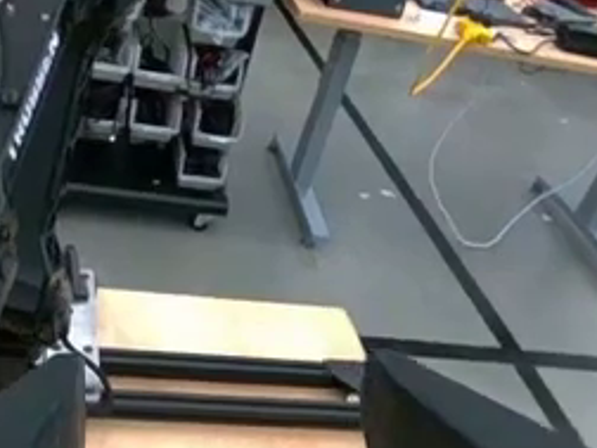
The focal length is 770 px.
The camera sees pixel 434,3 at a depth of 2.43 meters.
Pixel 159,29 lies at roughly 2.27 meters from the camera.
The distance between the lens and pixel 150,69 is 2.23 meters.
